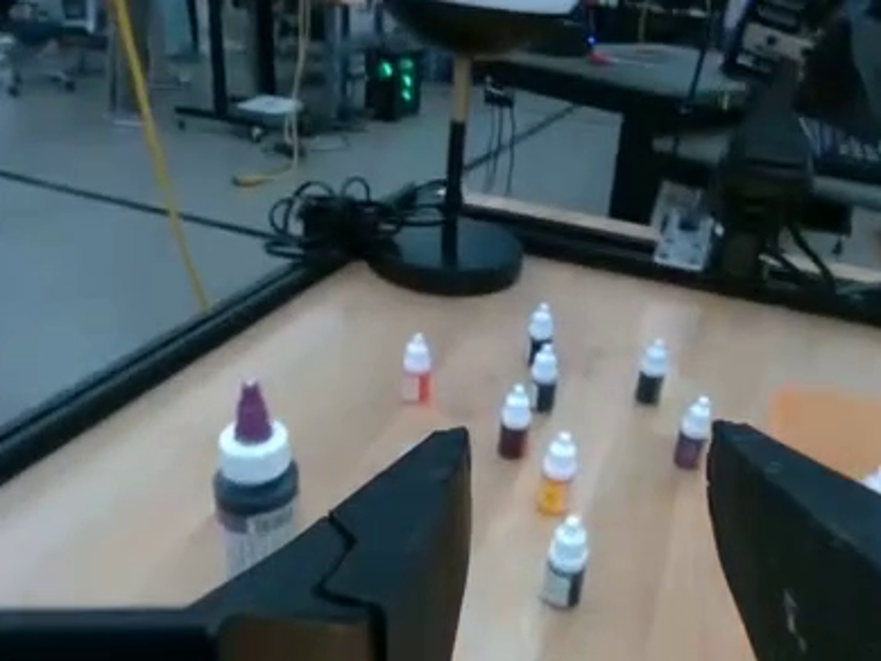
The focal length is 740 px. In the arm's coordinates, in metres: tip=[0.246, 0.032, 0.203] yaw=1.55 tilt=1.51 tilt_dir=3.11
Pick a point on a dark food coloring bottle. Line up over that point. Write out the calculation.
Dark food coloring bottle: pixel (657, 356)
Where the gripper would land: below the picture
Offset right in the picture ≈ 0.111 m
Offset up in the picture ≈ 0.380 m
Picture right, in the arm's axes = (cos(yaw), sin(yaw)) = (cos(1.55), sin(1.55)) = (0.021, 1.000)
Picture up, in the arm's axes = (-sin(yaw), cos(yaw)) = (-1.000, 0.021)
Move = offset right × picture right + offset up × picture up = 0.111 × (0.021, 1.000) + 0.380 × (-1.000, 0.021) = (-0.378, 0.119) m
Target = tip + move = (0.246, 0.032) + (-0.378, 0.119) = (-0.132, 0.151) m
Distance to move = √((-0.378)² + 0.119²) = 0.396 m
Lined up before the move (within 0.02 m)? 0.396 ≥ 0.02, so no
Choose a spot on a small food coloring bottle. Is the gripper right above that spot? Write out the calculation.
Small food coloring bottle: pixel (562, 462)
Where the gripper would land: below the picture
Offset right in the picture ≈ 0.037 m
Offset up in the picture ≈ 0.251 m
Picture right, in the arm's axes = (cos(yaw), sin(yaw)) = (cos(1.55), sin(1.55)) = (0.021, 1.000)
Picture up, in the arm's axes = (-sin(yaw), cos(yaw)) = (-1.000, 0.021)
Move = offset right × picture right + offset up × picture up = 0.037 × (0.021, 1.000) + 0.251 × (-1.000, 0.021) = (-0.250, 0.042) m
Target = tip + move = (0.246, 0.032) + (-0.250, 0.042) = (-0.004, 0.074) m
Distance to move = √((-0.250)² + 0.042²) = 0.254 m
Lined up (within 0.02 m)? 0.254 ≥ 0.02, so no
